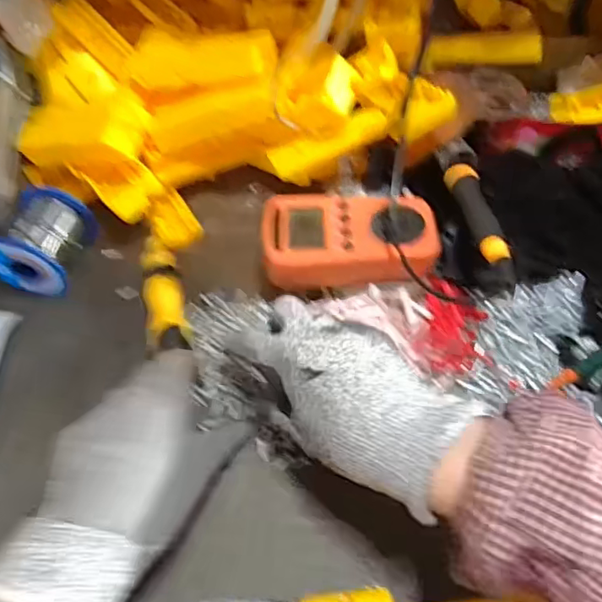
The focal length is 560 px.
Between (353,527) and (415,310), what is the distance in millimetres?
158

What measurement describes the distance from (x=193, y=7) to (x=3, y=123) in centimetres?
24.4

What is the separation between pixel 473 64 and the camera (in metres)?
0.494

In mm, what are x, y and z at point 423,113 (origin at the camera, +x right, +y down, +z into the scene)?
(94, -144, 418)

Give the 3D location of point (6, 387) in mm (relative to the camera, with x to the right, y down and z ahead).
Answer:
(-208, 61, 412)

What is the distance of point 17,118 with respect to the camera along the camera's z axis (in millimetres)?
487

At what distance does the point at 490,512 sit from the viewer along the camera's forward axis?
0.232m

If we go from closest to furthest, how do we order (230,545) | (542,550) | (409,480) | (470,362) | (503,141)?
(542,550) < (409,480) < (230,545) < (470,362) < (503,141)

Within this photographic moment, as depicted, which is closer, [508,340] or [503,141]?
[508,340]

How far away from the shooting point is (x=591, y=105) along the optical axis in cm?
49.7

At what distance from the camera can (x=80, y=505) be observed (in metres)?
0.295

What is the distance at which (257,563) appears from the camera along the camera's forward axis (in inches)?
13.93

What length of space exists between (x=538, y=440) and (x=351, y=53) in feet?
1.088

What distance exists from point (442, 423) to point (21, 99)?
0.446 metres

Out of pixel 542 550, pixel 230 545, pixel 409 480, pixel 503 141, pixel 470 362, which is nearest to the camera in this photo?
pixel 542 550

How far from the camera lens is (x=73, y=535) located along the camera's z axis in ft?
0.917

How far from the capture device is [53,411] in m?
0.416

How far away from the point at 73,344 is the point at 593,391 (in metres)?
0.393

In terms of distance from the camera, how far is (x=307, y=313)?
0.346 meters

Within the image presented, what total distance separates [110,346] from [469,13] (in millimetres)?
458

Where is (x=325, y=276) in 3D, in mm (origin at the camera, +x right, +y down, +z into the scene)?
(18, -18, 407)

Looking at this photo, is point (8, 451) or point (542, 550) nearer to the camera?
point (542, 550)

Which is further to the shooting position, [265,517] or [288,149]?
[288,149]
